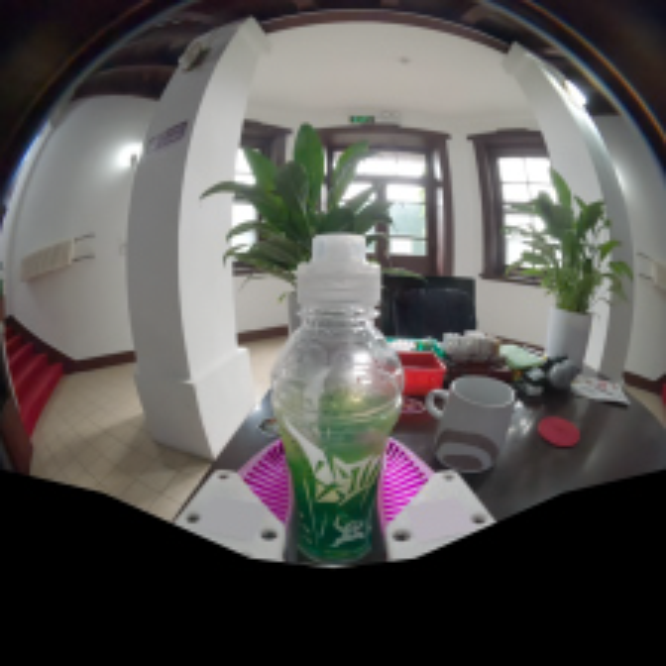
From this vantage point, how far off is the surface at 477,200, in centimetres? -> 309.3 centimetres.
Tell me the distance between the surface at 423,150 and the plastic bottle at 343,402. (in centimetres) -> 466.6 centimetres.
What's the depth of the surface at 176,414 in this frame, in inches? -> 42.4 inches.
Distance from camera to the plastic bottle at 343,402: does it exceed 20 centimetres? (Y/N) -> N.
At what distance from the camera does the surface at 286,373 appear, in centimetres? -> 8.5 centimetres.
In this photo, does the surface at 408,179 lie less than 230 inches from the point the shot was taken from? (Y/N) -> Y.
